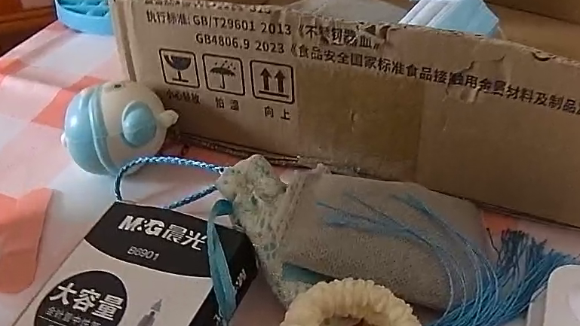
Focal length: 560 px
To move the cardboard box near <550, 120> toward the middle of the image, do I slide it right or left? left
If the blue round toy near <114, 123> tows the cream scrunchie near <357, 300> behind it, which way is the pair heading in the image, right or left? left
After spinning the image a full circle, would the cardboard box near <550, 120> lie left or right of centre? right
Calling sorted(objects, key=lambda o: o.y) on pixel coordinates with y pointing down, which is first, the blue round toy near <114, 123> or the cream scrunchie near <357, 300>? the blue round toy
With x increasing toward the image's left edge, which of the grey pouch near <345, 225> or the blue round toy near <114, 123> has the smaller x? the grey pouch
